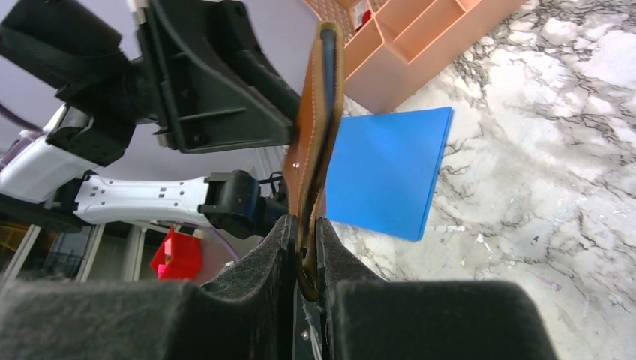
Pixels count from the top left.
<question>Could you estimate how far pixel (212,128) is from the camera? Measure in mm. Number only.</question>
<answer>218</answer>
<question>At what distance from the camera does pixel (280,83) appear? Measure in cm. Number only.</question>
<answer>22.1</answer>
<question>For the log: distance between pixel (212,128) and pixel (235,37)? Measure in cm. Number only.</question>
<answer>6.6</answer>
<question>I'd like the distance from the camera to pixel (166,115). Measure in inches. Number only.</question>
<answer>8.6</answer>
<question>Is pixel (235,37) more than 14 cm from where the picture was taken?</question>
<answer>yes</answer>
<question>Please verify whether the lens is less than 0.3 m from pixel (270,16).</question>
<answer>no</answer>
